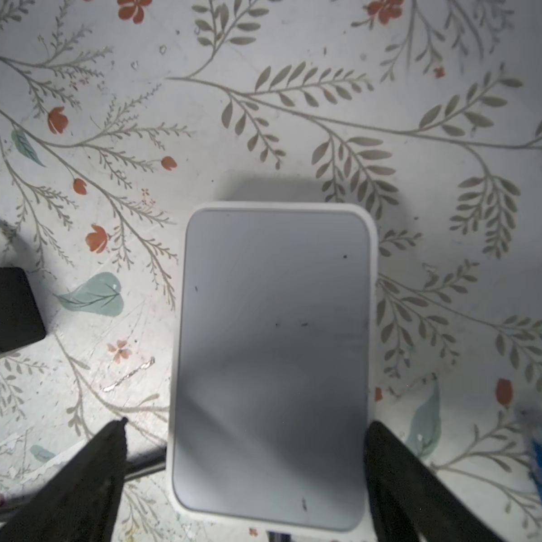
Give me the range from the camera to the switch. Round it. approximately 10 centimetres
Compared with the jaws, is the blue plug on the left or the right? right
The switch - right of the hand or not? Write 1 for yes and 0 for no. 1
